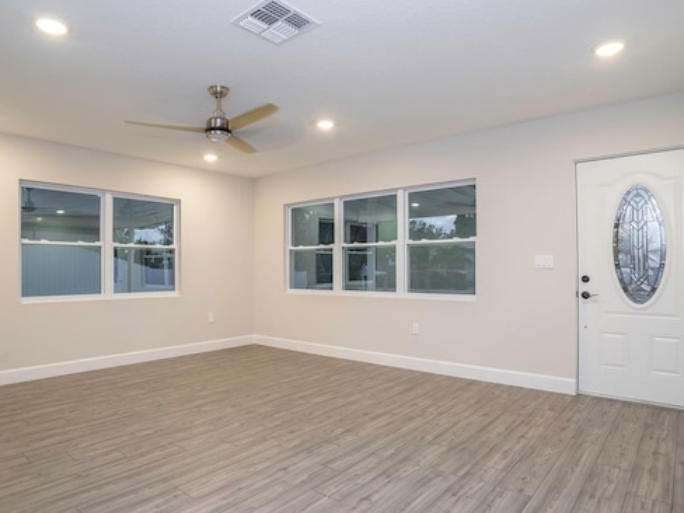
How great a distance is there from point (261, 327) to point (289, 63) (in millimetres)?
4748

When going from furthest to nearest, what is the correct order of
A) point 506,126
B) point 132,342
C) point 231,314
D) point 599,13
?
1. point 231,314
2. point 132,342
3. point 506,126
4. point 599,13

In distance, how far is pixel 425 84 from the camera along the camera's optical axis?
12.1ft

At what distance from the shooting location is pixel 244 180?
7147 mm

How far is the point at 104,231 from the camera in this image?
222 inches

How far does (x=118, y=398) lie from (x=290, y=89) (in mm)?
3298

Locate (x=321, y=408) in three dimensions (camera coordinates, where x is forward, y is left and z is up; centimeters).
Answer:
(393, 19, -135)

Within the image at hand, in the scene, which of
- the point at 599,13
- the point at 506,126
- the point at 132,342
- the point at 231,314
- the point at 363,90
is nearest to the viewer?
the point at 599,13

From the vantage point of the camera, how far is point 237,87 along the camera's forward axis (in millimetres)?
3626

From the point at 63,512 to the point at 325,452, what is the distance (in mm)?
1536

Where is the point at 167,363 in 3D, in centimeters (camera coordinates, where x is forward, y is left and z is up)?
(571, 229, -140)

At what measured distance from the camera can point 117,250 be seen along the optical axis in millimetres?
5756

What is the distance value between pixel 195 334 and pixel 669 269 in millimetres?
5669

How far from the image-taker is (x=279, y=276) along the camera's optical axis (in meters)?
6.90

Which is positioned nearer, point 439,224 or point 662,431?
point 662,431

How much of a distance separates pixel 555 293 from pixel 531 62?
88.6 inches

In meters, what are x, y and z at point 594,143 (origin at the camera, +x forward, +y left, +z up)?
(4.30, -2.40, 1.07)

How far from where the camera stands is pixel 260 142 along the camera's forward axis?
17.0 ft

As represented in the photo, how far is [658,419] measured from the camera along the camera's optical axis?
3.66m

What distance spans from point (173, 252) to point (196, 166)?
131 cm

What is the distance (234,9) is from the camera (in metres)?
2.56

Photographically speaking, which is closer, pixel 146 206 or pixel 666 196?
pixel 666 196

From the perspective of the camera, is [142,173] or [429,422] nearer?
[429,422]
